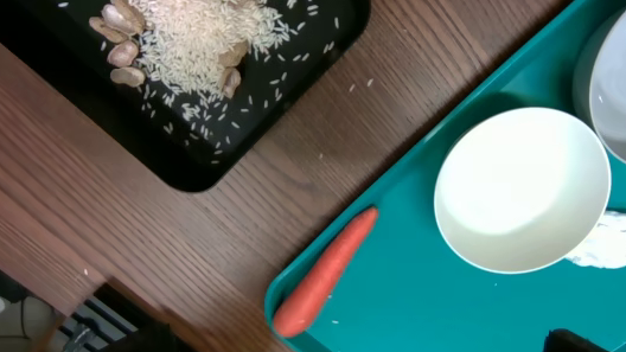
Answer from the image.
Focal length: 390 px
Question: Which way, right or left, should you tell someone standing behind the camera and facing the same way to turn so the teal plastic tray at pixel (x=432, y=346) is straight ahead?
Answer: right

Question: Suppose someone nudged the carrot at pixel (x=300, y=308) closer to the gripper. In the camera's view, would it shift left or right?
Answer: right

